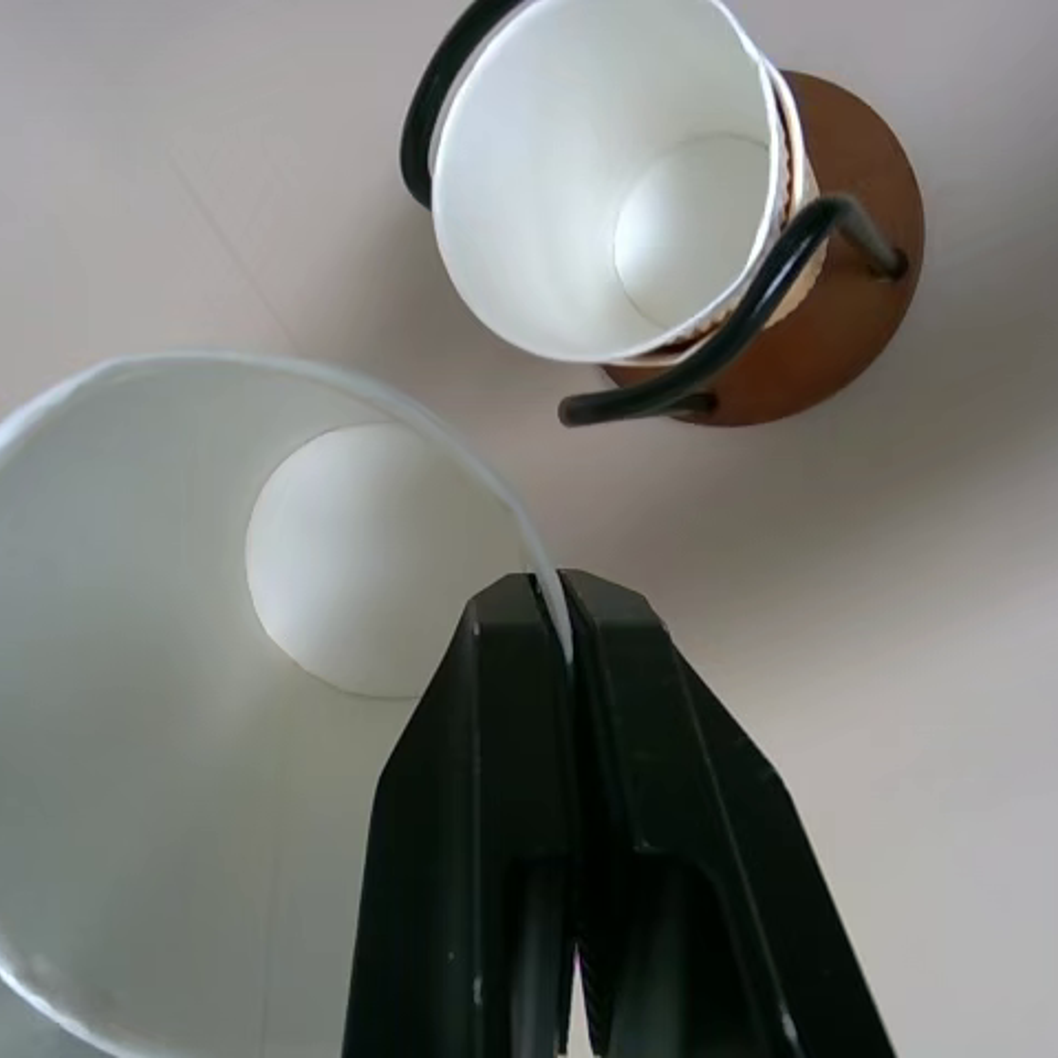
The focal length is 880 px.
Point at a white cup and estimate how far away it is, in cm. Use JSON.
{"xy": [611, 164], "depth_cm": 24.6}
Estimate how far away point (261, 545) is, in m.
0.152
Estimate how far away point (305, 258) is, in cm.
34.4
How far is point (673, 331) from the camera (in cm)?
18.4
